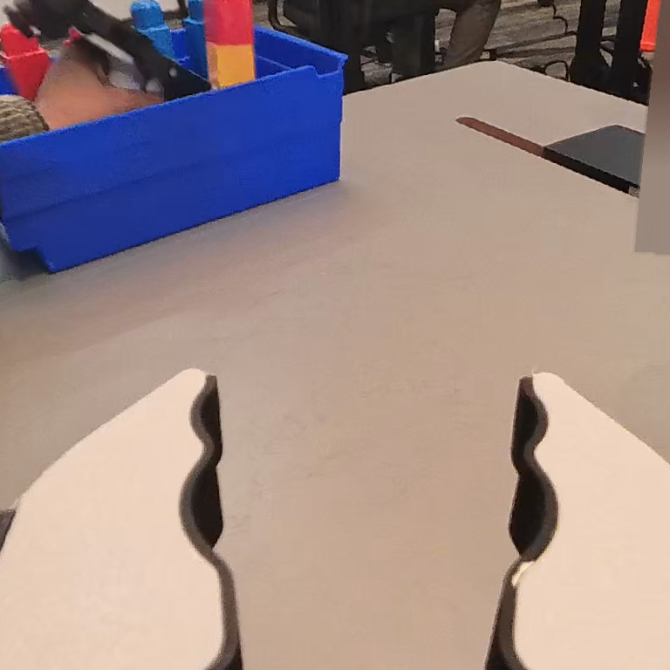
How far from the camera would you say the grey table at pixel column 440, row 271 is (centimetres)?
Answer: 51.3 centimeters
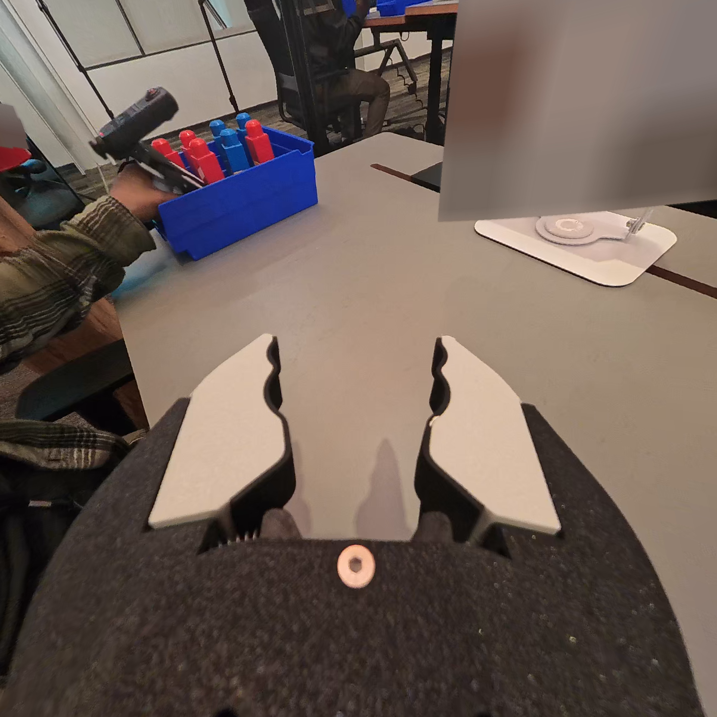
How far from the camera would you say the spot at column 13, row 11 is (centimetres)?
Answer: 271.9 centimeters
